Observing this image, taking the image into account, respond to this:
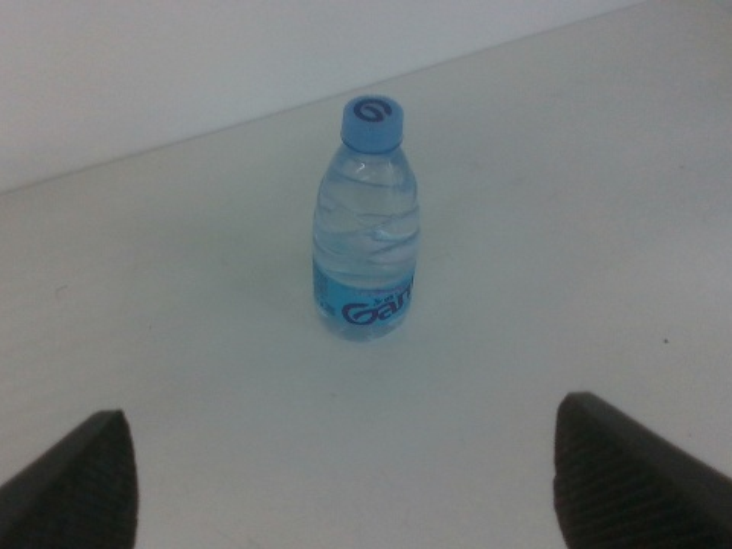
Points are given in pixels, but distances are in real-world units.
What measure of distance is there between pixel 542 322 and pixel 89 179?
1.229 ft

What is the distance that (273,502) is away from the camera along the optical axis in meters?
0.384

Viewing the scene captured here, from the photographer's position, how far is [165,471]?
393 millimetres

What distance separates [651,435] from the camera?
10.2cm

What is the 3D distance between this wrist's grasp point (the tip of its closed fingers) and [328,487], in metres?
0.287

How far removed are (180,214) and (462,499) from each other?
30.2 cm

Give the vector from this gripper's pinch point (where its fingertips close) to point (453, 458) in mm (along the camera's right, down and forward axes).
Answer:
(53, 76, 286)

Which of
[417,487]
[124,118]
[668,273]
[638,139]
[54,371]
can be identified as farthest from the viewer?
[638,139]

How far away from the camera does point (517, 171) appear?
0.578 meters

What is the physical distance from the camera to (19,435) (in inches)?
15.93

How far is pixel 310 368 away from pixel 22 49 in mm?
304

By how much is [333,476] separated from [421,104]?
0.372 metres

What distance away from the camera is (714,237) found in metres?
0.529

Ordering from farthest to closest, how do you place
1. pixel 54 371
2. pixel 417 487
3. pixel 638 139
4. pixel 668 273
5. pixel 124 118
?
pixel 638 139 > pixel 124 118 > pixel 668 273 > pixel 54 371 > pixel 417 487

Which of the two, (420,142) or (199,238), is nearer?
(199,238)

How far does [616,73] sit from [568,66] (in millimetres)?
45

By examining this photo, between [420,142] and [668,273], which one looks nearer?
[668,273]

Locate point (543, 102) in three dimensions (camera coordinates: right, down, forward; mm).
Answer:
(161, -157, 642)

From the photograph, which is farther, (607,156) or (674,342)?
(607,156)

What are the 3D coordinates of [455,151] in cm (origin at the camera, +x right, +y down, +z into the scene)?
(7.6, -10.5, 59.4)

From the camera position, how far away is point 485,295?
0.490m

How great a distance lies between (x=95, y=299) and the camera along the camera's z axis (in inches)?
18.76

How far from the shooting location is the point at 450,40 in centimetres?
67.2

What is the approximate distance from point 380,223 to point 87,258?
249mm

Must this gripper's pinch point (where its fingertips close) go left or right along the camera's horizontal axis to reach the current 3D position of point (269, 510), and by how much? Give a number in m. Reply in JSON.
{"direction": "left", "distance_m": 0.051}

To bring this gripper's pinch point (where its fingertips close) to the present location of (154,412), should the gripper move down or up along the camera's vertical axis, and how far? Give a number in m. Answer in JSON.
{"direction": "down", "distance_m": 0.054}

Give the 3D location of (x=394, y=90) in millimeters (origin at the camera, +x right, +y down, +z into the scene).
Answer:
(26, -173, 653)
